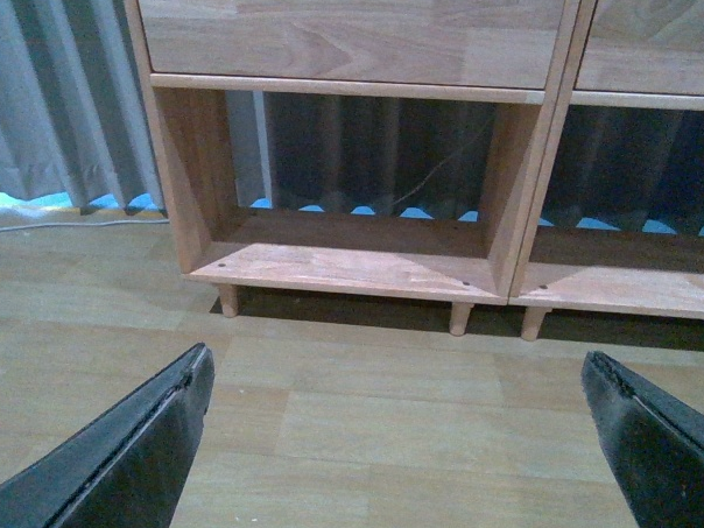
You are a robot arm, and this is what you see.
How much farther the surface at x=56, y=168 is than the surface at x=405, y=436 from the camera: 541 mm.
Going straight from the surface at x=20, y=217 to the surface at x=141, y=155 covers 374 mm.
The camera's distance to the surface at x=416, y=389 comes out to 800 mm.
Between the surface at x=361, y=515 and the surface at x=141, y=155, the one that comes first in depth is the surface at x=361, y=515.
